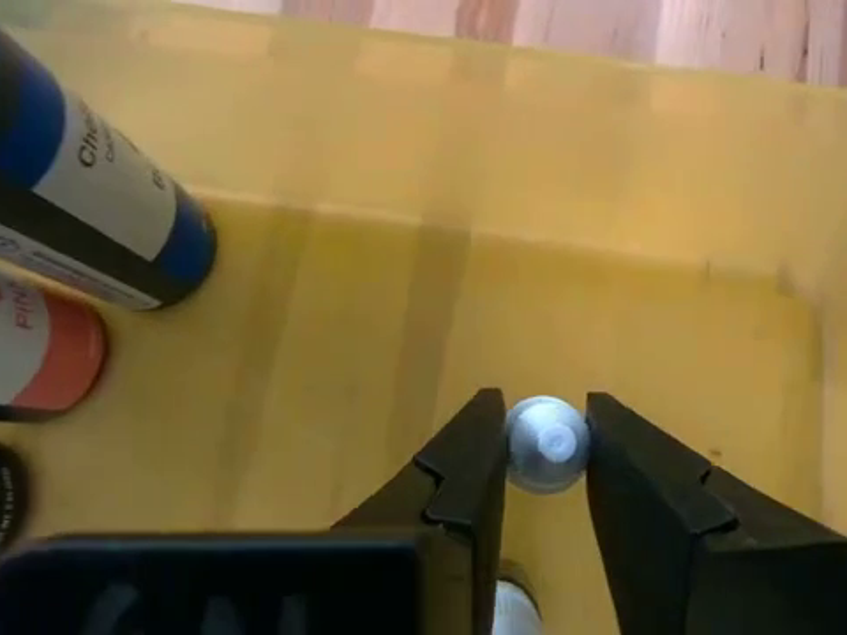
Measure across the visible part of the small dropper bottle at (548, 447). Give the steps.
Actual size ≈ 1.6 cm
Edges: (548, 395), (548, 493)
Size in pixels = 493 - 395 = 98 px
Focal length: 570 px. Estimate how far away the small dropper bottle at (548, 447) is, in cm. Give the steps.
Distance = focal length * actual size / size in pixels = 570 * 1.6 / 98 = 9.3 cm
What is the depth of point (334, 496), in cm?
14.2
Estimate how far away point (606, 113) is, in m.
0.109
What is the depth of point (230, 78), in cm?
11.5
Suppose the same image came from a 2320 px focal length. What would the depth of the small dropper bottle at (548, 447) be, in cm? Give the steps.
Distance = focal length * actual size / size in pixels = 2320 * 1.6 / 98 = 37.9 cm
